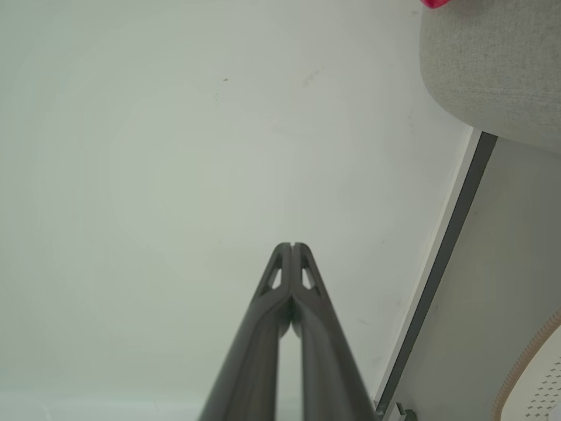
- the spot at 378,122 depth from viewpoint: 23.9 in.
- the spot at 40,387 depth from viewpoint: 36.2 in.
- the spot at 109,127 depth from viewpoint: 23.8 in.
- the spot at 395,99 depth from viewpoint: 23.1 in.
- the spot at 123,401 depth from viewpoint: 38.0 in.
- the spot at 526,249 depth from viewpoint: 20.5 in.
